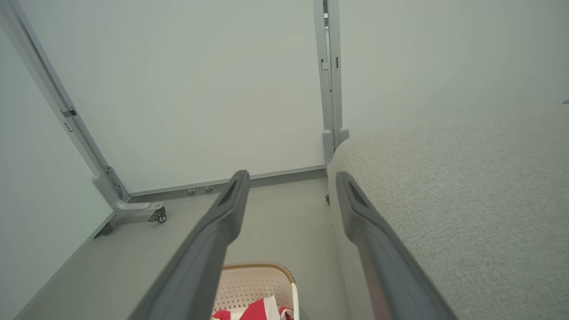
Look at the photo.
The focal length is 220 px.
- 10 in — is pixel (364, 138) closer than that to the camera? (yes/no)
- no
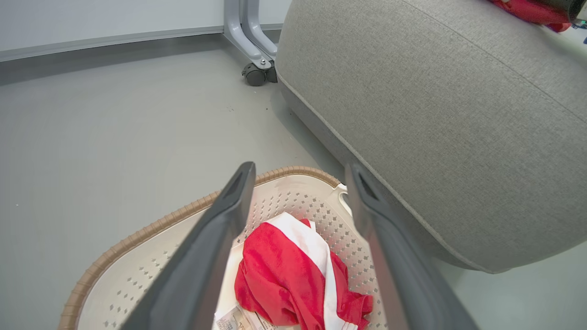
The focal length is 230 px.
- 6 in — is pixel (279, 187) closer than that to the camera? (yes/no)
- no
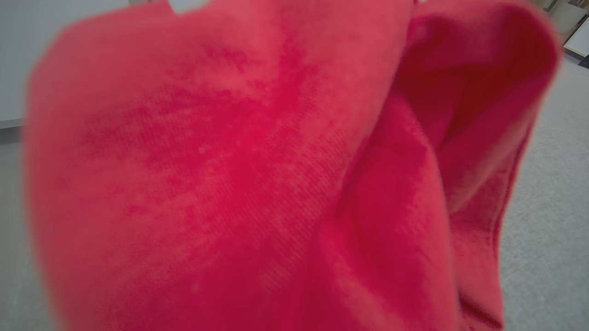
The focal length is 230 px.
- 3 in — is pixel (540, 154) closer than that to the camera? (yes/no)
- no
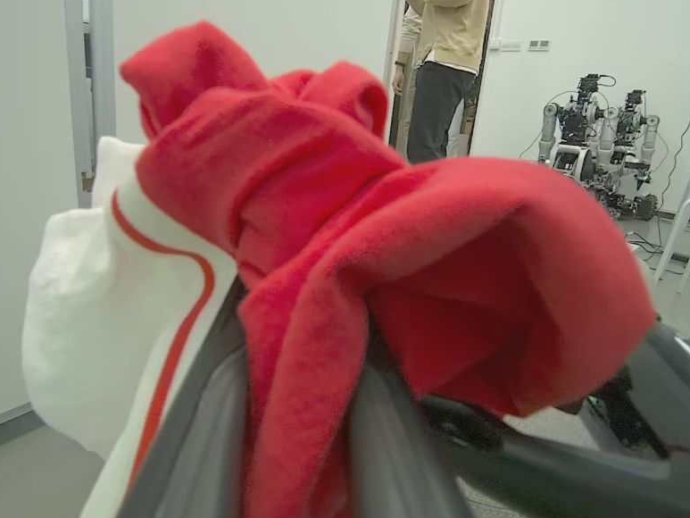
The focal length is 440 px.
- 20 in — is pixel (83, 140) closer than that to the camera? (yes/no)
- no
